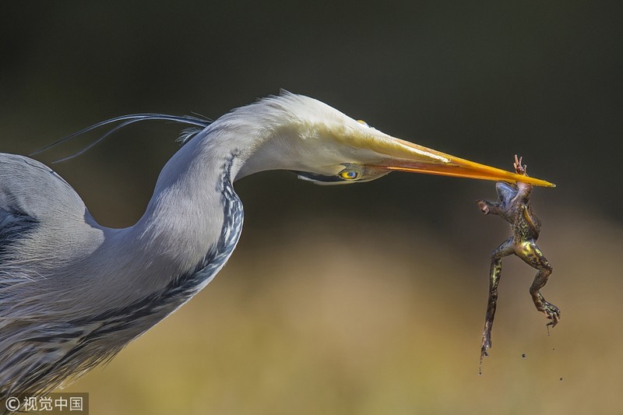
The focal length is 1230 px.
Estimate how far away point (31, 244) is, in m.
0.814
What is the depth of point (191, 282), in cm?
74.1
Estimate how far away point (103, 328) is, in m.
0.770
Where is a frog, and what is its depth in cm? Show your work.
Position in the image: (516, 246)
Opposite edges: (480, 372), (516, 156)
Apparent span = sqrt((516 - 480)**2 + (372 - 156)**2) = 219 px
True span ~ 14.2 cm
Depth = focal length * true span / apparent span = 1230 * 14.2 / 219 = 79.8 cm
